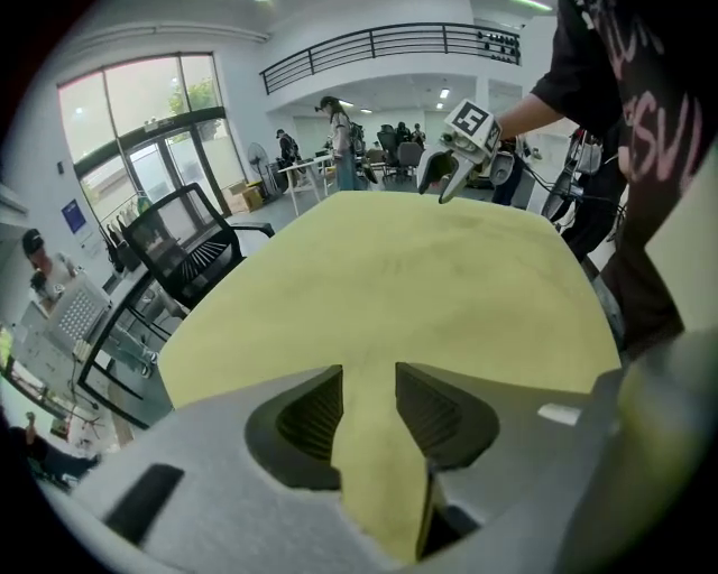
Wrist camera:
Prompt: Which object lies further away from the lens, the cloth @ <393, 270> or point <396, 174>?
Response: point <396, 174>

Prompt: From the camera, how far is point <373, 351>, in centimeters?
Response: 17.2

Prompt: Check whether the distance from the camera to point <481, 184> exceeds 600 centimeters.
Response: no

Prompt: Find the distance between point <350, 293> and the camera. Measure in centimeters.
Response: 23.4

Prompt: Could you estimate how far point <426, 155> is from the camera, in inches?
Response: 11.9

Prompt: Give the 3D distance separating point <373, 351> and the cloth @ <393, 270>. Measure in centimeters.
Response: 13.1

